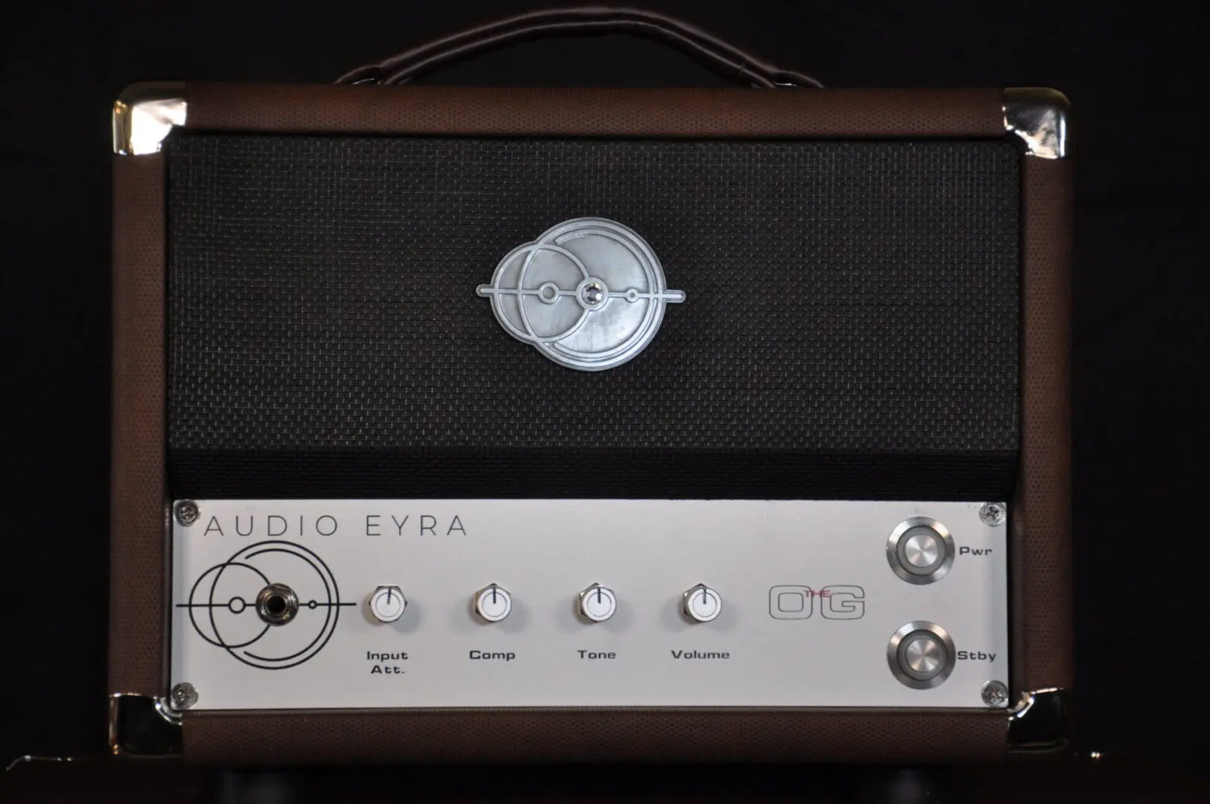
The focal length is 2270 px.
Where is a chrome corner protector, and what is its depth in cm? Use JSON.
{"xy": [143, 726], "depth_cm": 77.8}
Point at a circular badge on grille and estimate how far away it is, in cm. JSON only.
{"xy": [582, 293], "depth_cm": 78.5}
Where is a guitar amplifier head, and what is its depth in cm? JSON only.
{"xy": [589, 425], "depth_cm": 78.1}
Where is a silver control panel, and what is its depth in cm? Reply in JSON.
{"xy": [589, 603], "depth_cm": 78.5}
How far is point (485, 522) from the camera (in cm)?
79.2
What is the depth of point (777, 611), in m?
0.793
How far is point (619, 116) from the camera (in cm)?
79.3
